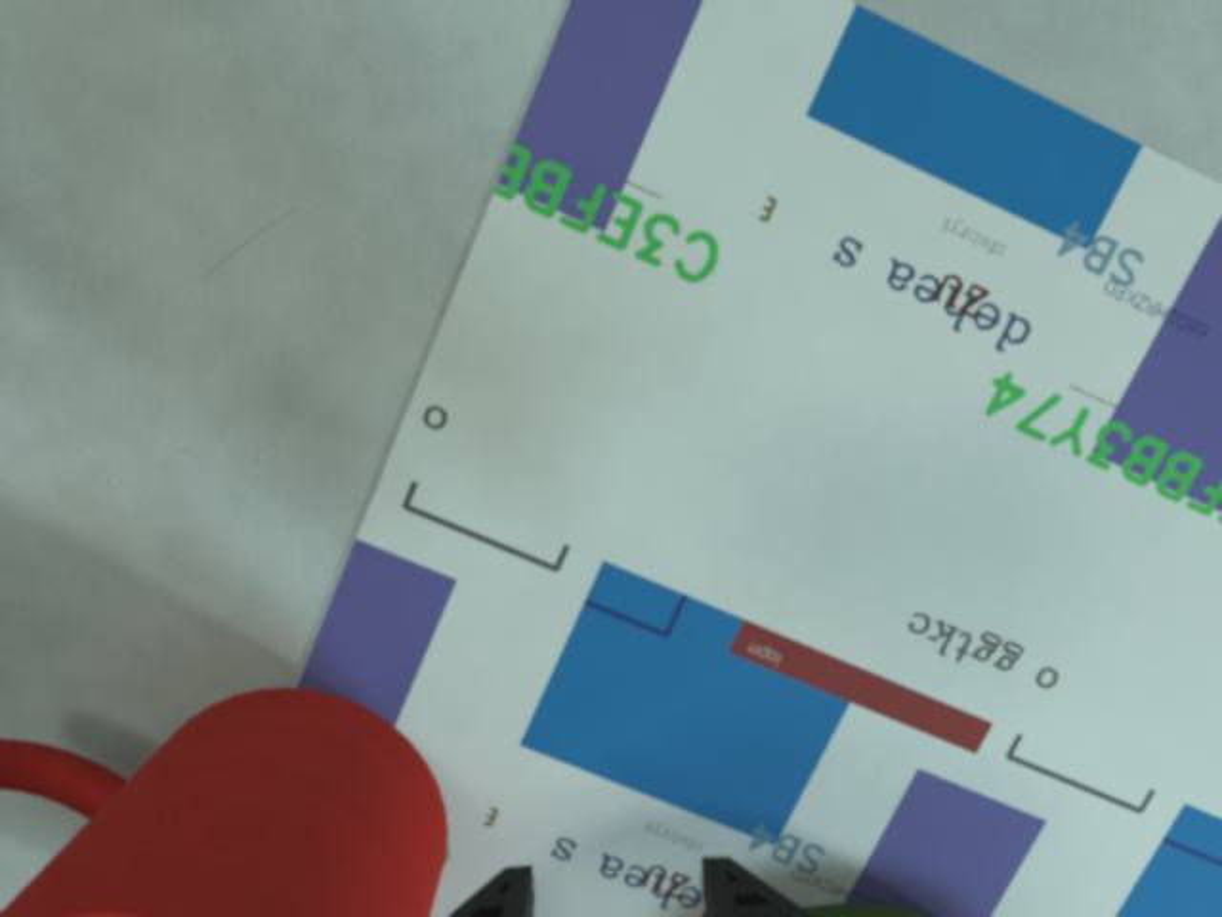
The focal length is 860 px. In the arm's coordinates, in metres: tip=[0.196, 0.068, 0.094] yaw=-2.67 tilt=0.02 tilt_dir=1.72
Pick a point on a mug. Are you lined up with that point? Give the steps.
Mug: at (243, 818)
Going straight down, the gripper lands at: (611, 687)
Gap right in the image: about -0.067 m
Gap up in the image: about 0.001 m
Image right, in the arm's axes = (cos(yaw), sin(yaw)) = (cos(-2.67), sin(-2.67)) = (-0.891, -0.454)
Image up, in the arm's axes = (-sin(yaw), cos(yaw)) = (0.454, -0.891)
Move = gap right * image right + gap up * image up = -0.067 * (-0.891, -0.454) + 0.001 * (0.454, -0.891) = (0.060, 0.030) m
Target = tip + move = (0.196, 0.068) + (0.060, 0.030) = (0.256, 0.098) m
Length of the move = sqrt(0.060^2 + 0.030^2) = 0.067 m
Lined up (within 0.02 m)? 0.067 >= 0.02, so no
